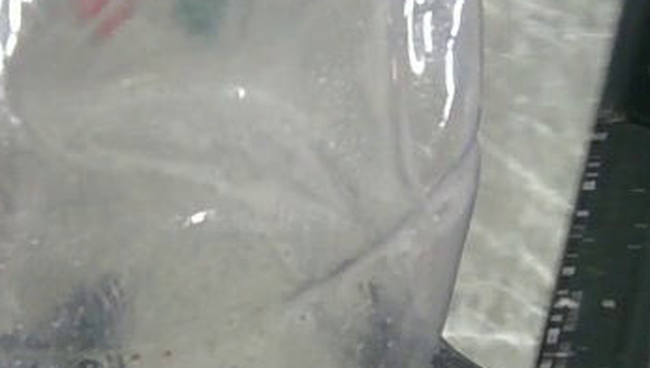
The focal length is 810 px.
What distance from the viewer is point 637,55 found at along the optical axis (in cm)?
56.8

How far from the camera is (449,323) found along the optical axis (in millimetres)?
486

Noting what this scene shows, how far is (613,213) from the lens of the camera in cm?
52.2

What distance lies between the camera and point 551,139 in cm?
54.5

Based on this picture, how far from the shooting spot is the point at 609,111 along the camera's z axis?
556mm

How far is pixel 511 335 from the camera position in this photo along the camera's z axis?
0.49m

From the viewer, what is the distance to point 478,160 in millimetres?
519
